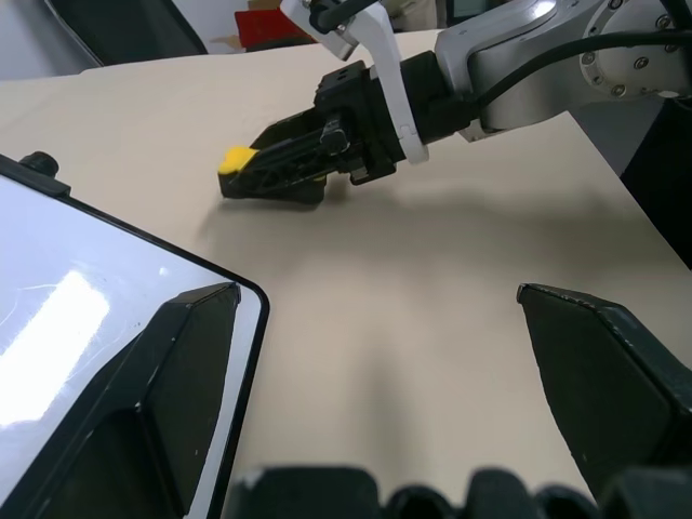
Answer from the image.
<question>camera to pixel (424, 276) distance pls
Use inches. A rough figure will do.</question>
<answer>roughly 9 inches</answer>
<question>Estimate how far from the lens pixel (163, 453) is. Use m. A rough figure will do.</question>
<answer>roughly 0.06 meters</answer>
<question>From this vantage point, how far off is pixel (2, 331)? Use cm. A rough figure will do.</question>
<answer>roughly 14 centimeters</answer>
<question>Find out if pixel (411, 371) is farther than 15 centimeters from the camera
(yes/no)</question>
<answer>yes</answer>
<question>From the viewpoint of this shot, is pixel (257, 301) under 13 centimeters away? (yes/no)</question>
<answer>no</answer>
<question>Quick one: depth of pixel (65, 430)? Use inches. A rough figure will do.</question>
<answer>roughly 2 inches</answer>
